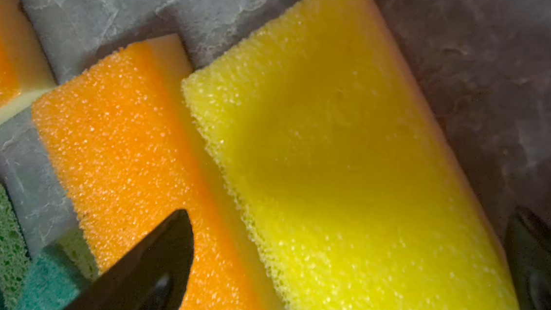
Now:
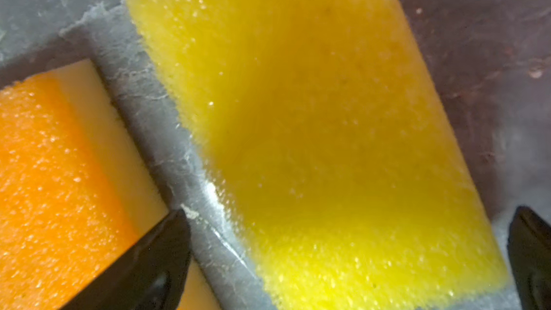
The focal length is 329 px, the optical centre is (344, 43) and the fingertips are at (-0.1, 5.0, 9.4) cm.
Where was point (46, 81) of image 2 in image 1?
[142, 48]
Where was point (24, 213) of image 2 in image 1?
[125, 160]
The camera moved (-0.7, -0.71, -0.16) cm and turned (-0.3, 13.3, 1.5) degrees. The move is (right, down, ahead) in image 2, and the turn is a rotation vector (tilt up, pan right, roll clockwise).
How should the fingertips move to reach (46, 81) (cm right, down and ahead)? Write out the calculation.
Same point in image 1: (142, 48)
Lens distortion: small
With the camera's turn undone = (142, 48) rotated by (0.3, -13.3, -1.5) degrees = (17, 55)
Parallax in x = 17 - 46 = -29 px
Pixels from centre = 17 - 344 = -327 px
Depth = (focal length * move right - pixels from centre * move ahead) / parallax = (329 * (-0.7) - (-327) * (-0.16)) / (-29) = (-230.3 - 52.32) / (-29) = -282.62 / (-29) = 9.7 cm
Right of the camera = (x - centre x) * depth / focal length = (46 - 344) * 9.7 / 329 = -8.8 cm
Down from the camera = (y - centre y) * depth / focal length = (81 - 43) * 9.7 / 329 = 1.1 cm
From the fingertips = (right, down, depth) - fingertips = (-8.8, 1.1, 9.7) - (-0.1, 5.0, 9.4) = (-8.7, -3.9, 0.3) cm
Between the fingers? no
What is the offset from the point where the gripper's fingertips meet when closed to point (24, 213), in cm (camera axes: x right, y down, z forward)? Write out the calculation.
Same point in image 1: (125, 160)
Lens distortion: small
With the camera's turn undone = (125, 160) rotated by (0.3, -13.3, -1.5) degrees = (-3, 191)
Parallax in x = -3 - 24 = -27 px
Pixels from centre = -3 - 344 = -347 px
Depth = (focal length * move right - pixels from centre * move ahead) / parallax = (329 * (-0.7) - (-347) * (-0.16)) / (-27) = (-230.3 - 55.52) / (-27) = -285.82 / (-27) = 10.6 cm
Right of the camera ~ -10.4 cm
Down from the camera ~ 5.2 cm
From the fingertips = (right, down, depth) - fingertips = (-10.4, 5.2, 10.6) - (-0.1, 5.0, 9.4) = (-10.3, 0.2, 1.2) cm
Between the fingers? no
